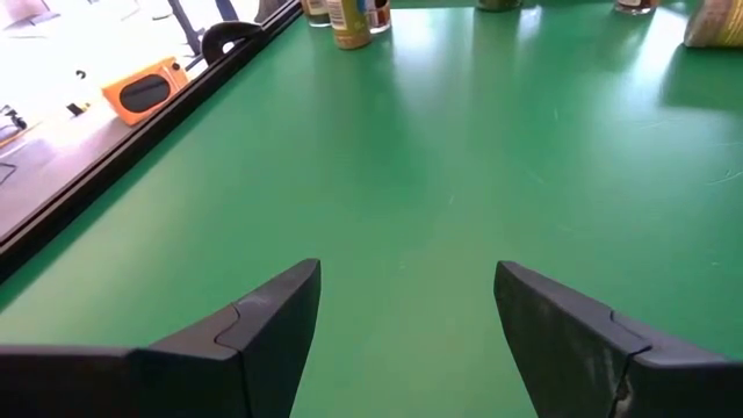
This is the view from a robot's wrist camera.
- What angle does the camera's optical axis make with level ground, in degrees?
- 46°.
